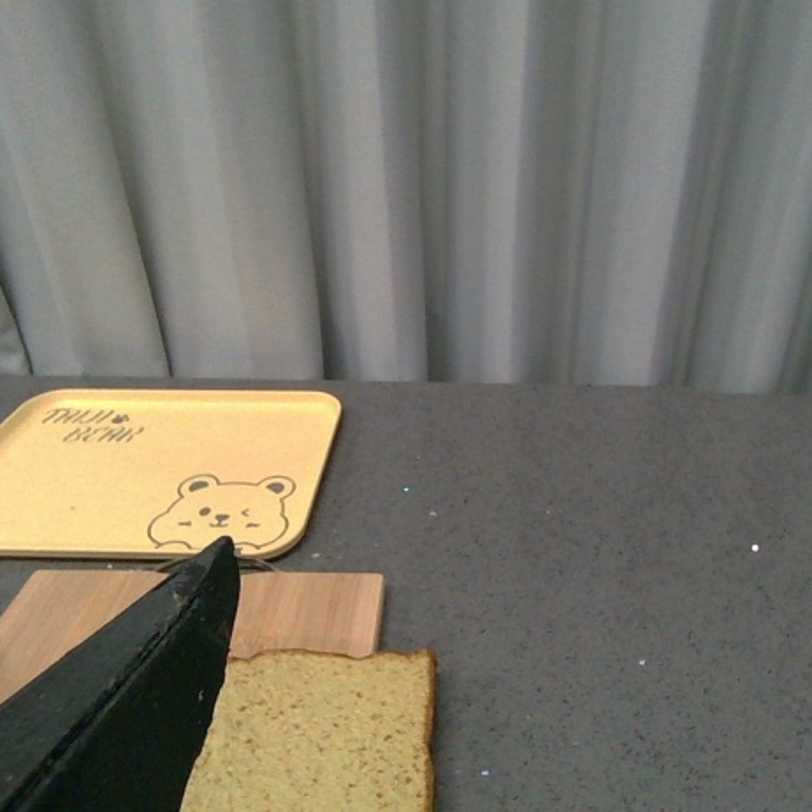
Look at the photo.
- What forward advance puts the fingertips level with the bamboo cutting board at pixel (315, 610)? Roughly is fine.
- Approx. 9 inches.
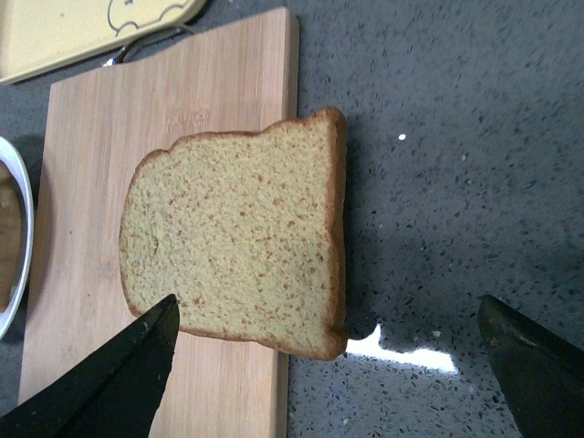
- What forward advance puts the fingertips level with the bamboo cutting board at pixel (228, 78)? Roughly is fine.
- Approx. 6 inches.
